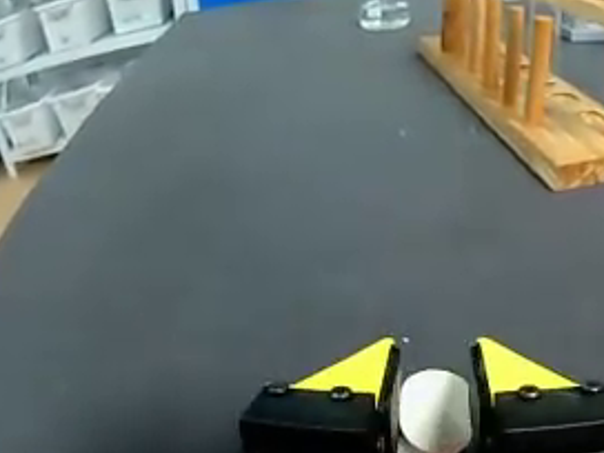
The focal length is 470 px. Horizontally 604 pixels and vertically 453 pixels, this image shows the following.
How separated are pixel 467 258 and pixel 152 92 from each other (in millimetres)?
333

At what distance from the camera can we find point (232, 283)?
0.609 ft

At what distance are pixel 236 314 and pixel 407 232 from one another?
7.9 cm

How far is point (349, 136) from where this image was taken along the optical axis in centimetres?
27.4

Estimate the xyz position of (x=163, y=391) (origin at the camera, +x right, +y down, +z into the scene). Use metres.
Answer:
(-0.049, 0.055, 0.148)

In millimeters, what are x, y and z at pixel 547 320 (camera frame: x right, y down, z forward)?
(80, 34, 140)

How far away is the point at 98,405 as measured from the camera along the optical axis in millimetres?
146

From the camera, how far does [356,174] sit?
0.780ft

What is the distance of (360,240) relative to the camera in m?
0.194

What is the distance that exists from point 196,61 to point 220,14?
27.2 centimetres

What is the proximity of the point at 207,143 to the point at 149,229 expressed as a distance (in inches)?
3.54

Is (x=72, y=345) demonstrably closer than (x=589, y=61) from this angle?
Yes

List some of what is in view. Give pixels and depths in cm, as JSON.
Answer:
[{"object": "small white stopper", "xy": [434, 423], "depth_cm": 9.5}]

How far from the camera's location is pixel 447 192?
0.212 meters

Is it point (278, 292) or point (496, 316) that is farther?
point (278, 292)

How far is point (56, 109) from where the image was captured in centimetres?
199.9

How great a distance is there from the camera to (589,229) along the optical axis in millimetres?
171

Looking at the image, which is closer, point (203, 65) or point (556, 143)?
point (556, 143)
